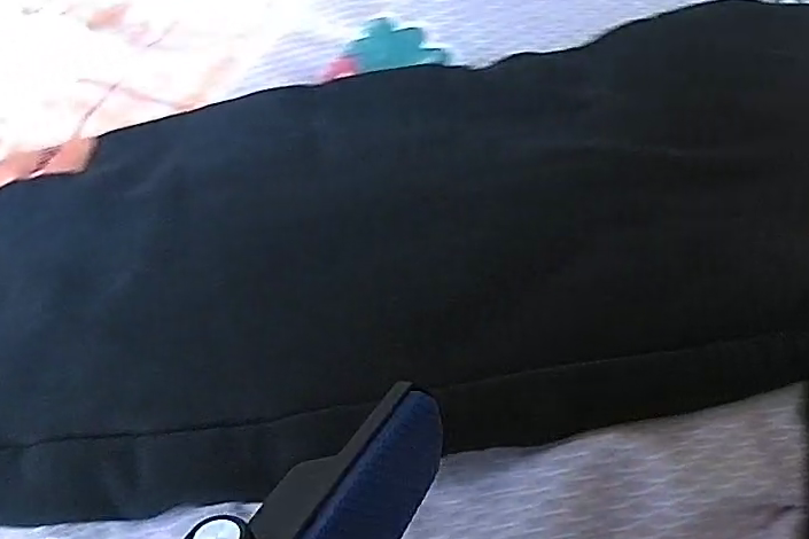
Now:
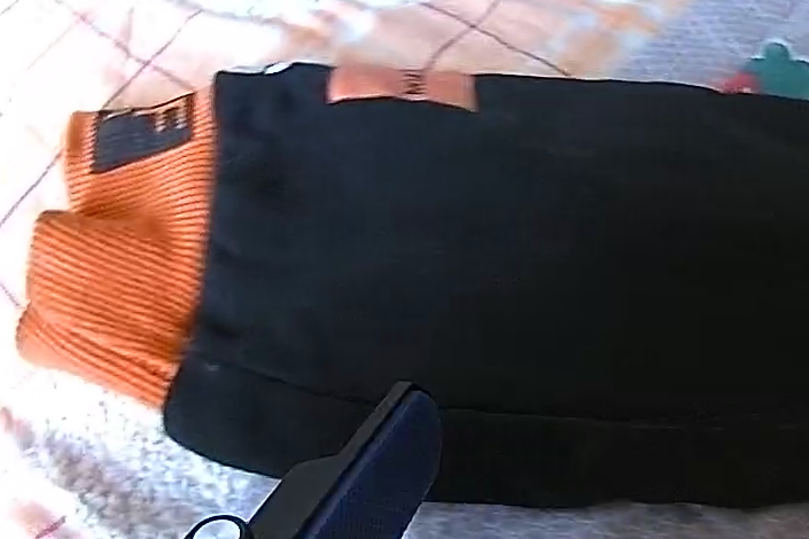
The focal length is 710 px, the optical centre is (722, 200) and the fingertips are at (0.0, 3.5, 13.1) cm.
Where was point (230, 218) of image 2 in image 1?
out of view
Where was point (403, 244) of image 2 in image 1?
[22, 306]
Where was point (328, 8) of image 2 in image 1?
[4, 109]
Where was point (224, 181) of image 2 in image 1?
out of view
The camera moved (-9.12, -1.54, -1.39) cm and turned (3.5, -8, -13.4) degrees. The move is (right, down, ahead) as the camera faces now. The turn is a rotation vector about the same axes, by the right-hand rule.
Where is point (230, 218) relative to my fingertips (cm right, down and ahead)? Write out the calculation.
Match in image 1: out of view, so can't triangulate
Depth ~ 13.7 cm
Right of the camera ~ -11.6 cm
Down from the camera ~ 0.4 cm
From the fingertips = (right, down, depth) - fingertips = (-11.6, 0.4, 13.7) - (0.0, 3.5, 13.1) = (-11.6, -3.1, 0.6) cm
If I closed now, would that point be between the fingertips? no
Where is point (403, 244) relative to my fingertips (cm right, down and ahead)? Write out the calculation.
Match in image 1: (22, 306)
Lens distortion: too large to triangulate
Depth ~ 14.9 cm
Right of the camera ~ -7.2 cm
Down from the camera ~ 1.0 cm
From the fingertips = (right, down, depth) - fingertips = (-7.2, 1.0, 14.9) - (0.0, 3.5, 13.1) = (-7.2, -2.5, 1.8) cm
If I closed now, would that point be between the fingertips? no
